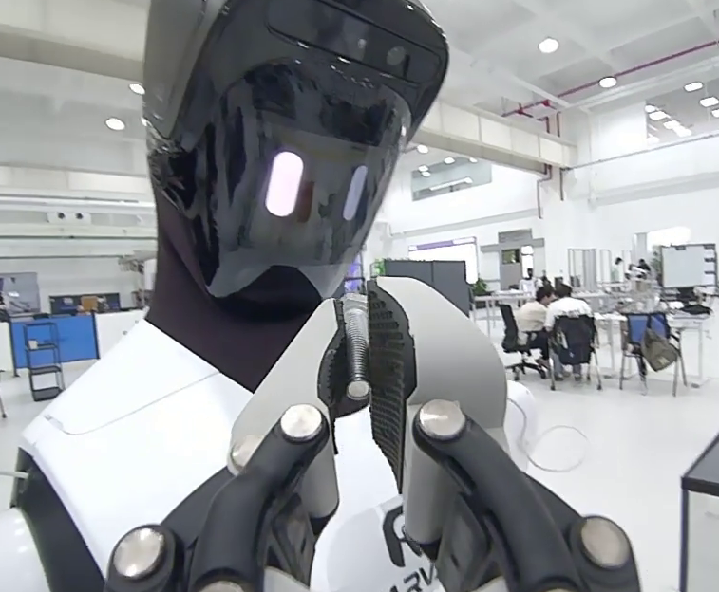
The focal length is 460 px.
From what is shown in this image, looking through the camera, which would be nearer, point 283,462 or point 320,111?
point 283,462

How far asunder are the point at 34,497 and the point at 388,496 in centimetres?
18.9

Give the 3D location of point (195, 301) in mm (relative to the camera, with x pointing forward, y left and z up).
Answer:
(316, 112, -5)

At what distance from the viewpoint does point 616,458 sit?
287.4cm

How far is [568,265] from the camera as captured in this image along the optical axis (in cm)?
641.3

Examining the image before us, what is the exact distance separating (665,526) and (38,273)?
6856mm

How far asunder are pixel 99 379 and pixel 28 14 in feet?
15.609

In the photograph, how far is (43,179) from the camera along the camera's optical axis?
580.8 cm

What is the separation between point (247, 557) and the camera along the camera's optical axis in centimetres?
6.4

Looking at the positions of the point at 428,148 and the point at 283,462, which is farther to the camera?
the point at 428,148

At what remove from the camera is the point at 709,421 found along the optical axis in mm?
3156

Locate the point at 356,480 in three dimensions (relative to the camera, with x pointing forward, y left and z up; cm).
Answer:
(26.0, 0.4, -10.7)

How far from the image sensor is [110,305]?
596.5 centimetres

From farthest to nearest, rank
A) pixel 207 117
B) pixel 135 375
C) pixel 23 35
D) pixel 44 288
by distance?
pixel 44 288
pixel 23 35
pixel 135 375
pixel 207 117

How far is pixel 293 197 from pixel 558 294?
4.902 meters

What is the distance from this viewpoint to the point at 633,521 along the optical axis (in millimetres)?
2162

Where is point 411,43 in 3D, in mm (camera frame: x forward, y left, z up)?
(254, -27, 140)

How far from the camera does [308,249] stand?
305 mm

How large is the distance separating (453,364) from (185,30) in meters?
0.230

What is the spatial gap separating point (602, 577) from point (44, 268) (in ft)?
23.332

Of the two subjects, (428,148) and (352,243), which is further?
(428,148)

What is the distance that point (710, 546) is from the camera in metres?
0.731

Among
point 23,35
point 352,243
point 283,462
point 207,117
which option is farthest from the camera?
point 23,35
